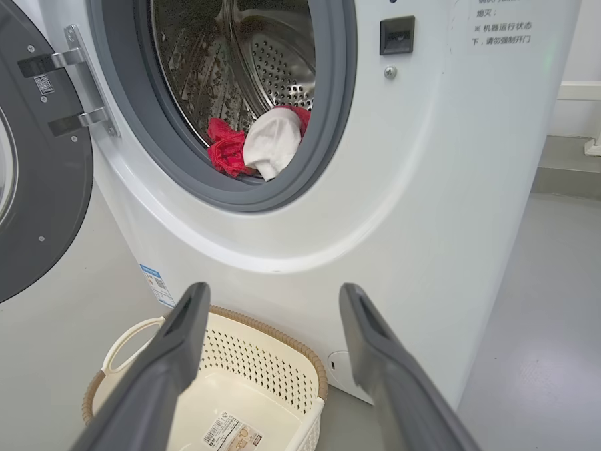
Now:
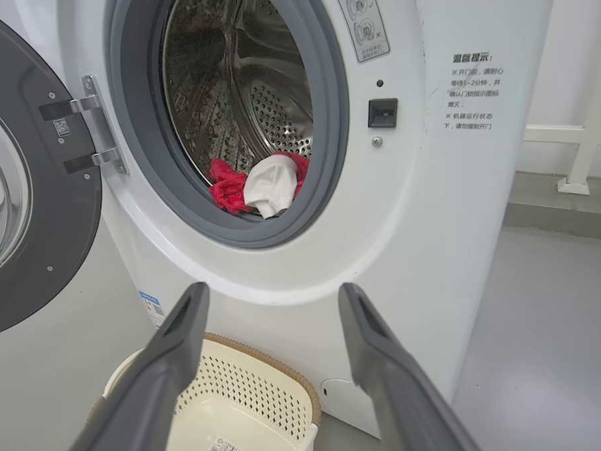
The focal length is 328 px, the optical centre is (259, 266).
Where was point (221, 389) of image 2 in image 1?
[226, 363]
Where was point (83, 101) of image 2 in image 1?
[65, 54]
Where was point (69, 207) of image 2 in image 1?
[58, 172]
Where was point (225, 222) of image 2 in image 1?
[224, 185]
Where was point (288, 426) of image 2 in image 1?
[294, 400]
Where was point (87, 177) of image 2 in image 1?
[74, 139]
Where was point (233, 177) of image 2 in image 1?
[231, 136]
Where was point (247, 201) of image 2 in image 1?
[247, 162]
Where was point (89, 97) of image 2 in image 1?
[72, 51]
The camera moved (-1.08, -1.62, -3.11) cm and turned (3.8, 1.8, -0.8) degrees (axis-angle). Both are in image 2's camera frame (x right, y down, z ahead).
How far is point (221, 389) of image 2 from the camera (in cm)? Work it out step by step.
In image 1: (226, 363)
Lens distortion: small
With the camera's turn undone = (226, 363) rotated by (-3.8, -1.8, 0.8) degrees = (213, 387)
Parallax in x = 213 - 221 = -8 px, too small to triangulate
Depth by eye ≈ 58.2 cm
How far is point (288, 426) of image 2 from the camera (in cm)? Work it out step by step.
In image 1: (294, 400)
Lens distortion: small
With the camera's turn undone = (294, 400) rotated by (-3.8, -1.8, 0.8) degrees = (282, 426)
Parallax in x = 282 - 288 = -6 px, too small to triangulate
Depth by eye ≈ 50.6 cm
